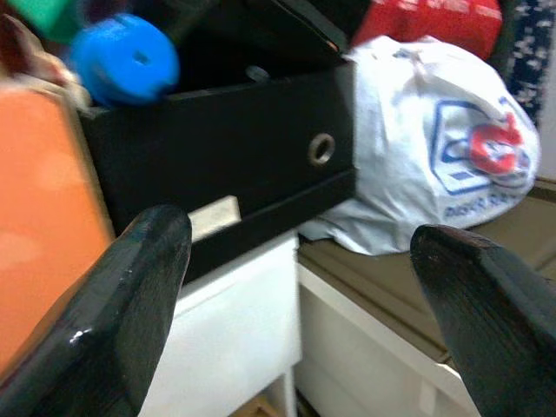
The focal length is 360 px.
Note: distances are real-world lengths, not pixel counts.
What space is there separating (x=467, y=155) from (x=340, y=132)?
0.17 m

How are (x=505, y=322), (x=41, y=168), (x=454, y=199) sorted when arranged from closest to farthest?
(x=505, y=322) → (x=41, y=168) → (x=454, y=199)

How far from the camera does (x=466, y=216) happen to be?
39.2 cm

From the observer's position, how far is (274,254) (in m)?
0.32

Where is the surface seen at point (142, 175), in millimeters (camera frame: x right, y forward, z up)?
(-78, 201, 19)

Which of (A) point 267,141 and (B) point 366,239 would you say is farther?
(B) point 366,239

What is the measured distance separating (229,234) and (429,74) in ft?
0.86

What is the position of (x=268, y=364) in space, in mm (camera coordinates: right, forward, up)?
(-12, 372, -164)

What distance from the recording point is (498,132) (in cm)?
37.9

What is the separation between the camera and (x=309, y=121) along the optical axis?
0.27 metres

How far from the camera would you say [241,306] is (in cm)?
31.7

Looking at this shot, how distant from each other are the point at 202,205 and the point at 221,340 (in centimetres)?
14.4

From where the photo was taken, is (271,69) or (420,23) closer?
(271,69)

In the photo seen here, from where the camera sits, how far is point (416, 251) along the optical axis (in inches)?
3.93

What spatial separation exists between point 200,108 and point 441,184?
0.870 ft

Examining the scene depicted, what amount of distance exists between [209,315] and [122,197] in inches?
5.56

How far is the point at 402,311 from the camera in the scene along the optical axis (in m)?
0.30

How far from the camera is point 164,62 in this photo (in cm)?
17.7

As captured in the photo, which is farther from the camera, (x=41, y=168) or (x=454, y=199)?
(x=454, y=199)

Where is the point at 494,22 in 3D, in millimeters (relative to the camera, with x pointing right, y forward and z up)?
(292, 475, 254)

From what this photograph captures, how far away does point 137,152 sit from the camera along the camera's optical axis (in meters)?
0.20

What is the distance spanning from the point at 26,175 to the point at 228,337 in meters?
0.21

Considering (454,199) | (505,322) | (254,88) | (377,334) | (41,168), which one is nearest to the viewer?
(505,322)
